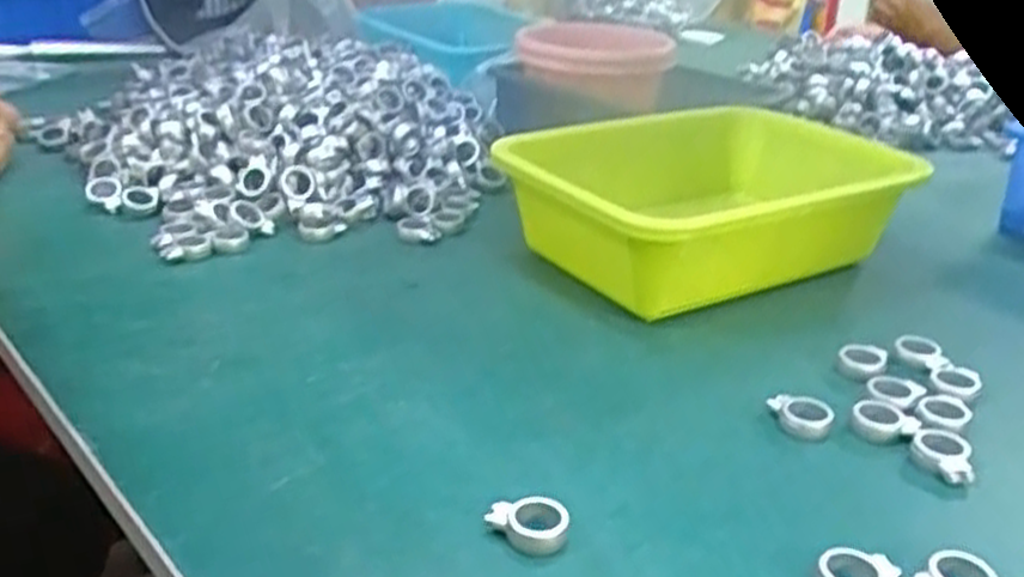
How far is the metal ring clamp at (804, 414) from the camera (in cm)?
47.9
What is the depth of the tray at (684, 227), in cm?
66.4
